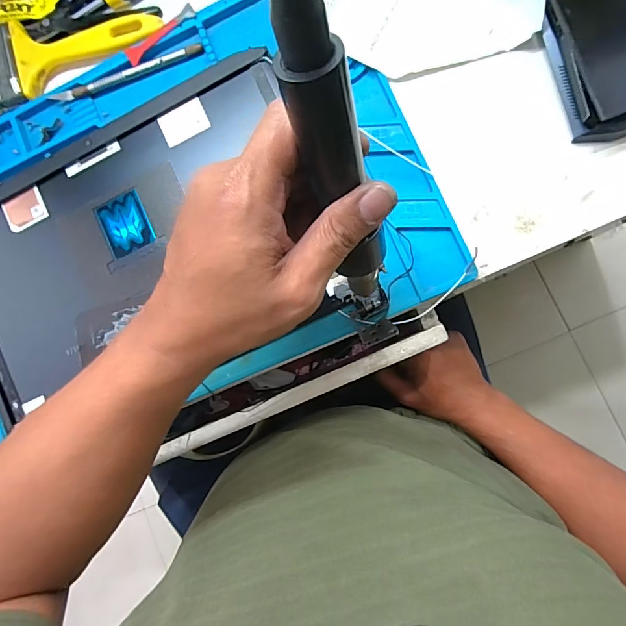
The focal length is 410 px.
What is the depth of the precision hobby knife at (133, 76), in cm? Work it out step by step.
Opposite edges: (51, 100), (203, 47)
Physical size across the view ≈ 14.9 cm
Size in the image = √((203 − 51)² + (100 − 47)²) = 161 px
Depth = focal length × physical size / size in the image = 410 × 14.9 / 161 = 37.9 cm
